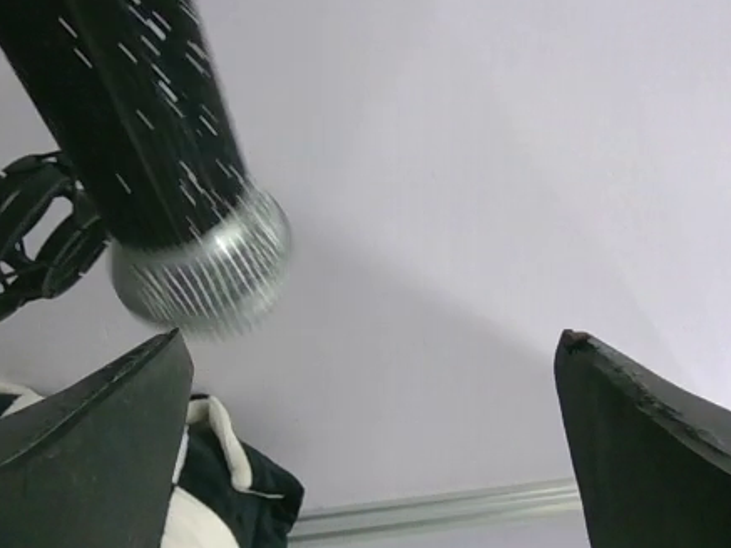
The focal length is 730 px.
The range from the camera to the spot at pixel [231, 441] is 704 mm.
A string stretched from the spot at pixel [536, 473] to the spot at pixel [673, 27] would measure 512 mm.
Of the spot at pixel [669, 77] and the spot at pixel [524, 460], nearest the camera position is the spot at pixel [669, 77].
